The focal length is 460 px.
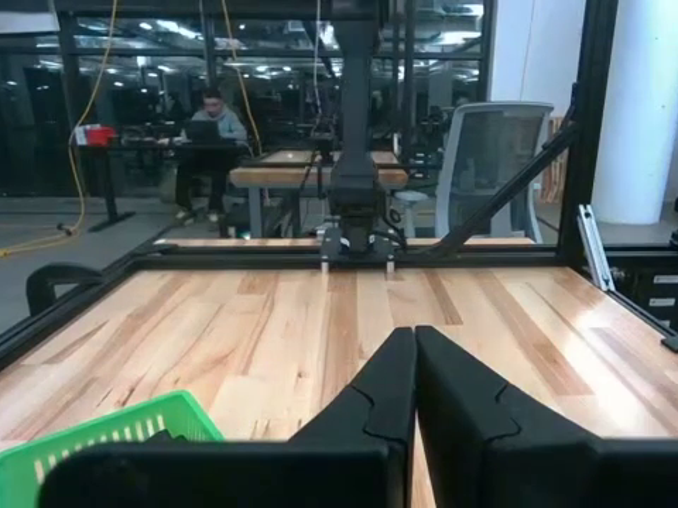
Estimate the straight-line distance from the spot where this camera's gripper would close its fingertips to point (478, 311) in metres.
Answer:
0.517

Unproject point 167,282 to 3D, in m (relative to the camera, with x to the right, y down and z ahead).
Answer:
(-0.257, 0.044, 0.712)

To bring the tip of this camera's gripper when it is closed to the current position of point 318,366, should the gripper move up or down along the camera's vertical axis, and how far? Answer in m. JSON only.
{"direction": "down", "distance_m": 0.096}

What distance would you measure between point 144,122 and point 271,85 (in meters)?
1.161

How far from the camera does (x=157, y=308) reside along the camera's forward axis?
2.052ft

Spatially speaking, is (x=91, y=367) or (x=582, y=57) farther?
(x=582, y=57)

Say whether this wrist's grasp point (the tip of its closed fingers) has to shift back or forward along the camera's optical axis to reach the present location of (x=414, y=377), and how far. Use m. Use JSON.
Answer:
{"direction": "back", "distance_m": 0.029}

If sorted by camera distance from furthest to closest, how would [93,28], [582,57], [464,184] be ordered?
[93,28]
[464,184]
[582,57]

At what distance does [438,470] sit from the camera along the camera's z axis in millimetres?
80

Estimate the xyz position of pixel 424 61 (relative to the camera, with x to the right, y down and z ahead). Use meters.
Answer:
(0.665, -1.493, 3.500)

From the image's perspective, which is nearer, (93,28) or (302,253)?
(302,253)

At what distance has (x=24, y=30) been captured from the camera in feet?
13.116

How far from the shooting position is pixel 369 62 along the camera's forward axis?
683mm

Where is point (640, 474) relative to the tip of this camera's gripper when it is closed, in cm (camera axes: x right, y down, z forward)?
(0.5, -0.3, -7.5)

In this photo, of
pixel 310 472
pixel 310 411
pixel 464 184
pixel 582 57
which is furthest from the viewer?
pixel 464 184

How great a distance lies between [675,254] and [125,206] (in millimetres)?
4336

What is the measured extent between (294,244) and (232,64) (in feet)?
11.855

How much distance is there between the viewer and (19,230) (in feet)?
12.894

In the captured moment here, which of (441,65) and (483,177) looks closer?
(483,177)

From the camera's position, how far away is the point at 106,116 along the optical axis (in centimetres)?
413.0

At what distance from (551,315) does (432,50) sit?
3370 mm

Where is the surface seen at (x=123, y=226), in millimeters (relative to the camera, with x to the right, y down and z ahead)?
(-1835, -236, 4065)

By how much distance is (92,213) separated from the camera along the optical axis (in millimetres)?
4290

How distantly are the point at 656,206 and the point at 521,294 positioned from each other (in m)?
3.678

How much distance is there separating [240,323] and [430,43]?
346.6cm

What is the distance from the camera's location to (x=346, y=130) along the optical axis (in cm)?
71.1

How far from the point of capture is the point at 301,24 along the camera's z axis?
3937mm
